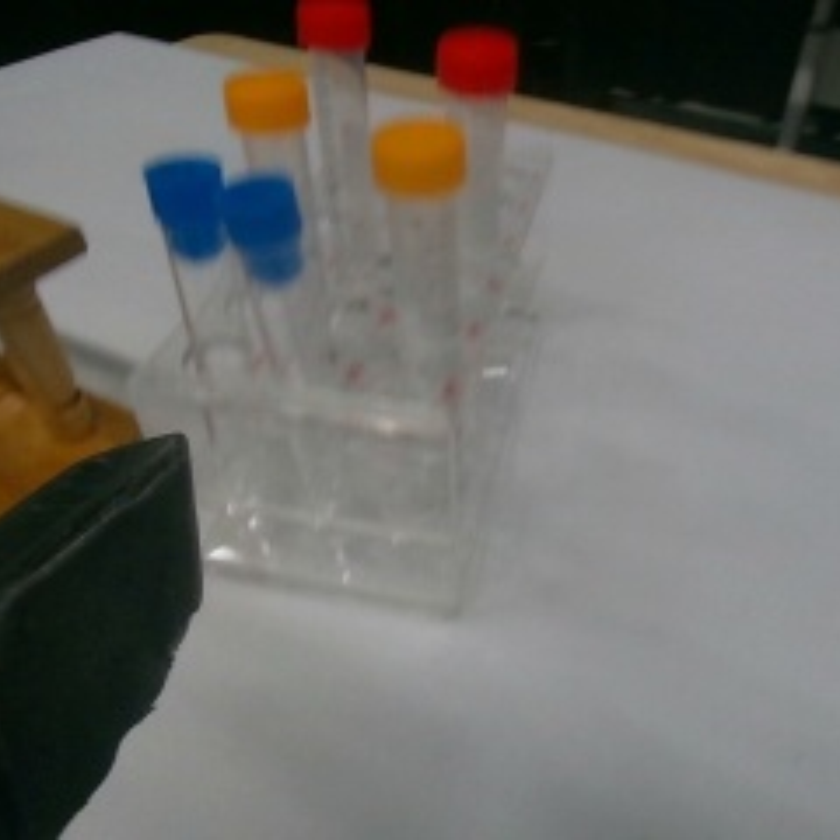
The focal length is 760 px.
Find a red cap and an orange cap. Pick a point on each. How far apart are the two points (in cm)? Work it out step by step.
Red cap: pixel (477, 47), depth ≈ 19.4 cm
Orange cap: pixel (264, 96), depth ≈ 18.5 cm
Gap in the image plane ≈ 5.5 cm
Depth gap = 19.4 - 18.5 = 0.9 cm
Straight-line distance = √(gap in the image plane² + depth gap²) = √(5.5² + 0.9²) = 5.6 cm
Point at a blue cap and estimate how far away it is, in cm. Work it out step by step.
Pixel: (183, 180)
Edge pixels: (183, 155), (183, 253)
Apparent size = 253 - 155 = 98 px
Real size ≈ 2.0 cm
Depth = focal length · real size / apparent size = 760 · 2.0 / 98 = 15.5 cm
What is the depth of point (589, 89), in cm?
186.4
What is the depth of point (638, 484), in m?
0.26
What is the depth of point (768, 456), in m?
0.27
